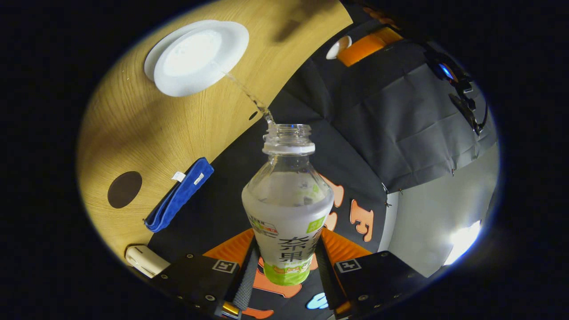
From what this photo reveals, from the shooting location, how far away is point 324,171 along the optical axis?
702 mm

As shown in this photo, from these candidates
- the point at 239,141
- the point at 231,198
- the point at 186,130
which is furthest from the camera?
the point at 239,141

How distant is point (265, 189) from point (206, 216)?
46.2 centimetres

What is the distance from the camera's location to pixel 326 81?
714mm

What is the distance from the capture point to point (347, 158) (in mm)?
812

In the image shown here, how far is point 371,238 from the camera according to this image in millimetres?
749

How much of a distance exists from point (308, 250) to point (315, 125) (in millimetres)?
766

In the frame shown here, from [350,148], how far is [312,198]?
0.892 metres

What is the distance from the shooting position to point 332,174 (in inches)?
28.45

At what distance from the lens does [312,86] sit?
74.4cm

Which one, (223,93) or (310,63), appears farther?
(310,63)

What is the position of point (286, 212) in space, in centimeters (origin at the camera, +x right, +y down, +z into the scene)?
(0.0, 2.6, 6.5)

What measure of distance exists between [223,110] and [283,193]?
0.358 metres

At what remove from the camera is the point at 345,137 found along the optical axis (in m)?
0.885

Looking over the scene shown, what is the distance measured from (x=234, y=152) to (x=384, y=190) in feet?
3.904

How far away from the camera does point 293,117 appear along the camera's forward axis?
72.6 cm

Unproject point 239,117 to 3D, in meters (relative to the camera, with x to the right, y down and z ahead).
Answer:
(-0.165, -0.186, 0.462)

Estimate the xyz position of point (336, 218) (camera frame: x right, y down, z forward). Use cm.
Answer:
(25.1, 30.6, 64.3)

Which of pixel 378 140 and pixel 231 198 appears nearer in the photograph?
pixel 231 198

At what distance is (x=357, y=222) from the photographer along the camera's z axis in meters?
0.715

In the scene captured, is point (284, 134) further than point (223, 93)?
No

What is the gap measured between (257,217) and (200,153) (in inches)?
16.40

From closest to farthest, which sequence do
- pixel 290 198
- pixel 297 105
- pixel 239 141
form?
pixel 290 198 → pixel 239 141 → pixel 297 105
